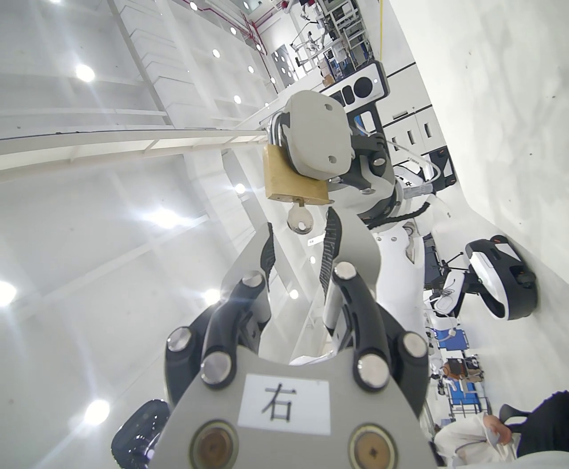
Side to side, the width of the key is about 1.7 centimetres.
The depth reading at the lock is 12.6 centimetres.
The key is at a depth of 13.1 centimetres.
